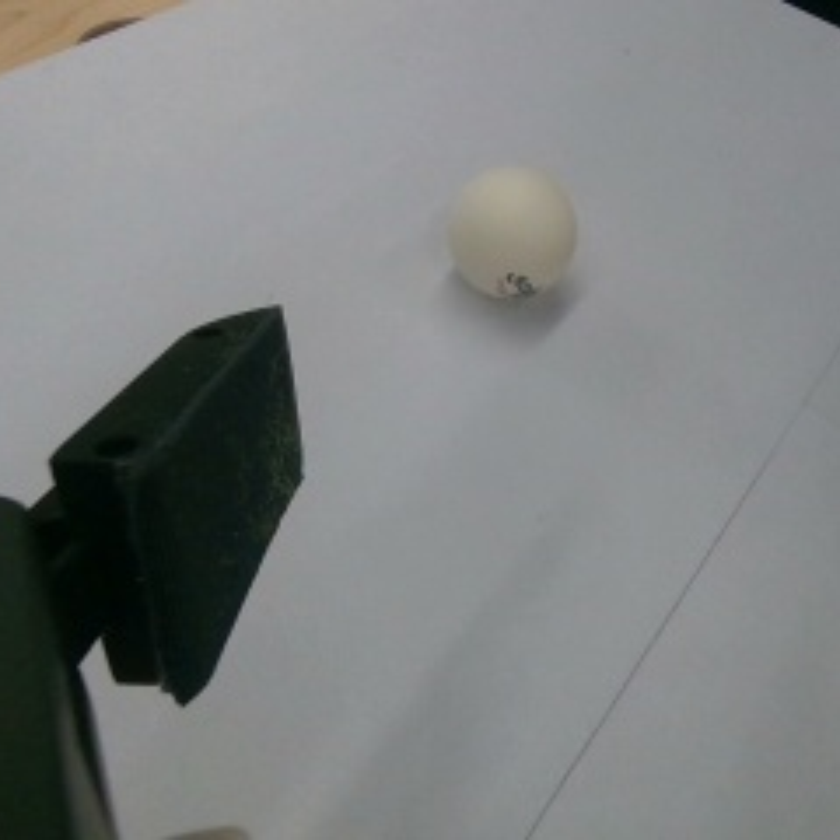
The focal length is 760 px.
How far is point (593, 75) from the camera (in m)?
0.335
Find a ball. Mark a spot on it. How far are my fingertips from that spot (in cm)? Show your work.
Where the fingertips would meet: at (564, 386), depth ≈ 10.8 cm
Ball: at (512, 229), depth ≈ 21.7 cm
Forward = object depth - fingertip depth = 21.7 - 10.8 = 10.9 cm
Right of the fingertips ≈ -1.0 cm
Down from the fingertips ≈ -5.0 cm
Straight-line distance = √(forward² + right² + down²) = √(10.9² + (-1.0)² + (-5.0)²) = 12.0 cm
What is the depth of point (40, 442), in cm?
19.4
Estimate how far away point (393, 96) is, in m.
0.305
